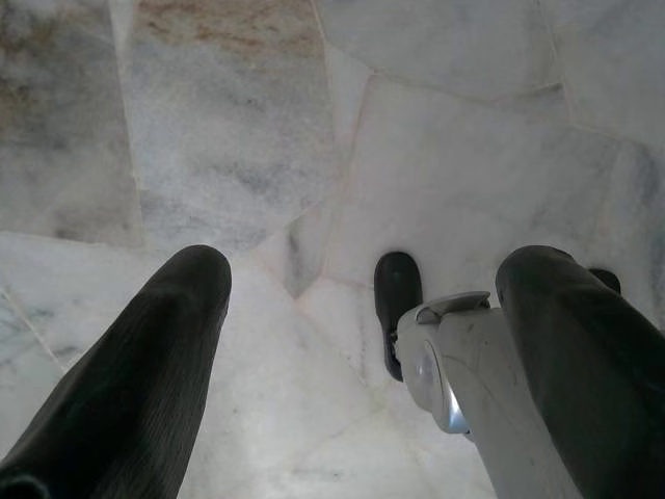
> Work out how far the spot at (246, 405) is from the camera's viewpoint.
642 mm
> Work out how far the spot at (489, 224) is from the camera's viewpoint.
613 mm
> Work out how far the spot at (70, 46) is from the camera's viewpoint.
609 mm
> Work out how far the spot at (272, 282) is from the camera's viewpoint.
628 mm
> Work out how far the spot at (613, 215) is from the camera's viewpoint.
607 mm
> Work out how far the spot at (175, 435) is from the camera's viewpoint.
68 mm
